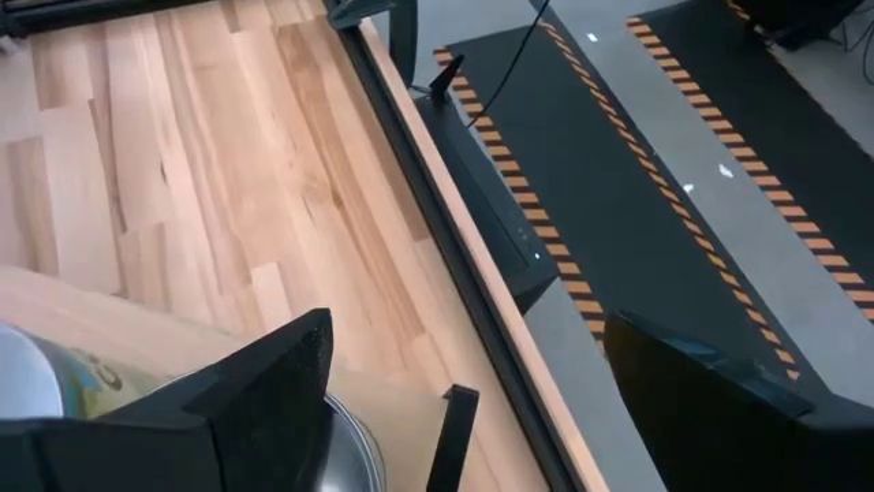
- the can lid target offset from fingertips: Left by 10.2 cm; down by 1.1 cm; back by 1.4 cm
